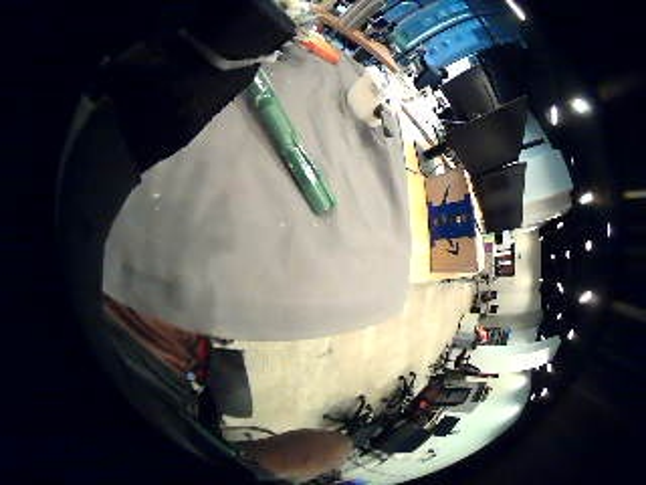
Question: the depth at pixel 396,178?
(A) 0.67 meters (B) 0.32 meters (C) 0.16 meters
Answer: B

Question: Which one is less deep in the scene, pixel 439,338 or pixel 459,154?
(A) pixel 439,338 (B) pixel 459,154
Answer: B

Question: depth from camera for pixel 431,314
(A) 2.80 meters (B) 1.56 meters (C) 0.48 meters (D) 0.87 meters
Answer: B

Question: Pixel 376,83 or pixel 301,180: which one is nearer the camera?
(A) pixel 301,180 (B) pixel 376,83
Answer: A

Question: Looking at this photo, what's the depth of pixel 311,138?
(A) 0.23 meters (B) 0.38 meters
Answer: A

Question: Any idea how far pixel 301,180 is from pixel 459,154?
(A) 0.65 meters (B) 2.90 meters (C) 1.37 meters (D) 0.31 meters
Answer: A

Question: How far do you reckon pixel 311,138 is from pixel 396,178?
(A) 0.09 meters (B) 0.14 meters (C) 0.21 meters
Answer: C

